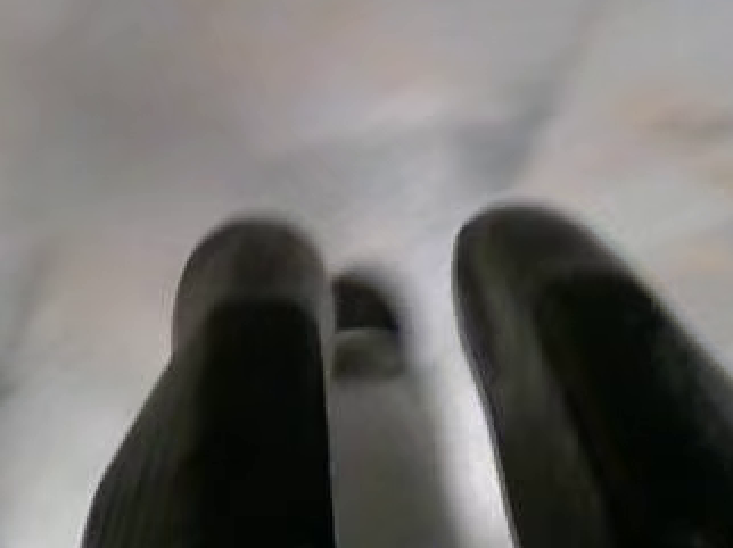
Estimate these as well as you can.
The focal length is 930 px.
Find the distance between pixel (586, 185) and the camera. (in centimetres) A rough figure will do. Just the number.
62
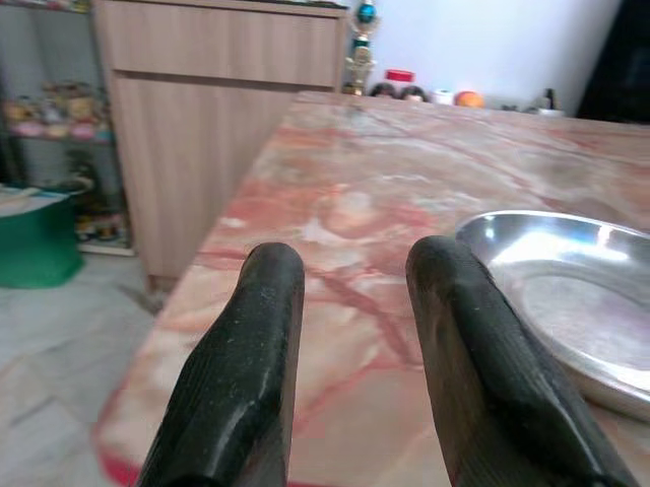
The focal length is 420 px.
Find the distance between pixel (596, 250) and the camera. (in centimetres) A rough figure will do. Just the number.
30
